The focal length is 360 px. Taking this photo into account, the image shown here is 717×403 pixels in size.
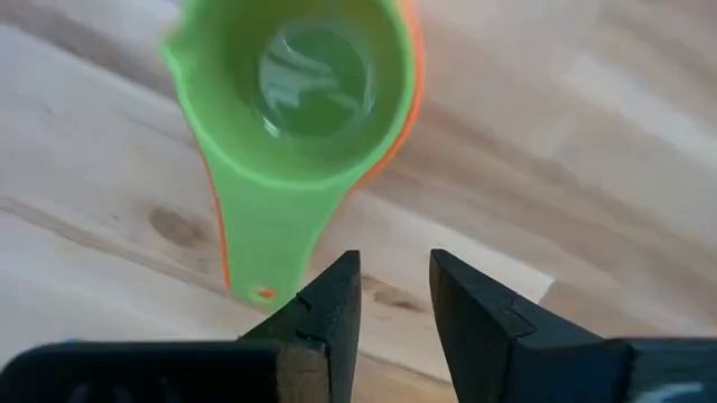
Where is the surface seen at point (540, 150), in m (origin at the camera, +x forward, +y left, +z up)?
(0.183, -0.088, 0.027)

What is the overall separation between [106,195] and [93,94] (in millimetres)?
53

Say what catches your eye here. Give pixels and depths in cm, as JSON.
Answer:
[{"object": "green measuring cup", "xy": [303, 77], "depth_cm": 16.8}]

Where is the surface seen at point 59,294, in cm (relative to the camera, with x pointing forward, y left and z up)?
(21.8, 18.5, -5.5)

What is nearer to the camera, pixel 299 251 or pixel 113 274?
pixel 299 251

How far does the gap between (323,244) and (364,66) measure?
96 millimetres

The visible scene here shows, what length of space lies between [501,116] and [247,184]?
0.12 meters

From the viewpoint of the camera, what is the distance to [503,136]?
0.596 ft

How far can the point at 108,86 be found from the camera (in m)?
0.18

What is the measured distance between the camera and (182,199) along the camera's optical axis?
19.7 centimetres

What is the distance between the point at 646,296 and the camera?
0.673ft

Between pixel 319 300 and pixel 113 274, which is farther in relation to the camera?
pixel 113 274

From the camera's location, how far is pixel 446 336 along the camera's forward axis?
0.09 metres

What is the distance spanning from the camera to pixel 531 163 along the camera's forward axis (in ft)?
0.61

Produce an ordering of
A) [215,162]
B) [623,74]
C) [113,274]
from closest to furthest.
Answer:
1. [215,162]
2. [623,74]
3. [113,274]

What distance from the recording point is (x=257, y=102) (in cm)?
16.5

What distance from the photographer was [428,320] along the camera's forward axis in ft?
0.70

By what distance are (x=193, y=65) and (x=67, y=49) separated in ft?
0.34
